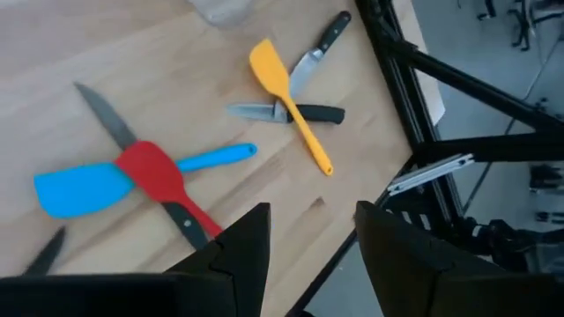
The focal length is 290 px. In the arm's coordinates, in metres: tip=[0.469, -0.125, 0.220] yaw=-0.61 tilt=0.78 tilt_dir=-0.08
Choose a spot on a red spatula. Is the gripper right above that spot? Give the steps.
Red spatula: pixel (144, 161)
Spot straight below the gripper: (154, 185)
Gap right in the image: about -0.009 m
Gap up in the image: about 0.023 m
Image right, in the arm's axes = (cos(yaw), sin(yaw)) = (cos(-0.61), sin(-0.61)) = (0.820, -0.573)
Image up, in the arm's axes = (-sin(yaw), cos(yaw)) = (0.573, 0.820)
Move = gap right * image right + gap up * image up = -0.009 * (0.820, -0.573) + 0.023 * (0.573, 0.820) = (0.006, 0.024) m
Goal = tip + move = (0.469, -0.125) + (0.006, 0.024) = (0.475, -0.101) m
Length of the move = sqrt(0.006^2 + 0.024^2) = 0.025 m
Lined up (within 0.02 m)? 0.025 >= 0.02, so no
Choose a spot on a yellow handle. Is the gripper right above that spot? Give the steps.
Yellow handle: pixel (320, 155)
Spot straight below the gripper: (154, 185)
Gap right in the image: about 0.218 m
Gap up in the image: about 0.033 m
Image right, in the arm's axes = (cos(yaw), sin(yaw)) = (cos(-0.61), sin(-0.61)) = (0.820, -0.573)
Image up, in the arm's axes = (-sin(yaw), cos(yaw)) = (0.573, 0.820)
Move = gap right * image right + gap up * image up = 0.218 * (0.820, -0.573) + 0.033 * (0.573, 0.820) = (0.198, -0.098) m
Goal = tip + move = (0.469, -0.125) + (0.198, -0.098) = (0.667, -0.223) m
Length of the move = sqrt(0.198^2 + (-0.098)^2) = 0.221 m
Lined up (within 0.02 m)? 0.221 >= 0.02, so no
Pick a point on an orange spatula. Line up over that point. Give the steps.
Orange spatula: pixel (270, 73)
Spot straight below the gripper: (154, 185)
Gap right in the image: about 0.128 m
Gap up in the image: about 0.129 m
Image right, in the arm's axes = (cos(yaw), sin(yaw)) = (cos(-0.61), sin(-0.61)) = (0.820, -0.573)
Image up, in the arm's axes = (-sin(yaw), cos(yaw)) = (0.573, 0.820)
Move = gap right * image right + gap up * image up = 0.128 * (0.820, -0.573) + 0.129 * (0.573, 0.820) = (0.179, 0.032) m
Goal = tip + move = (0.469, -0.125) + (0.179, 0.032) = (0.648, -0.093) m
Length of the move = sqrt(0.179^2 + 0.032^2) = 0.182 m
Already lined up (within 0.02 m)? 0.182 >= 0.02, so no
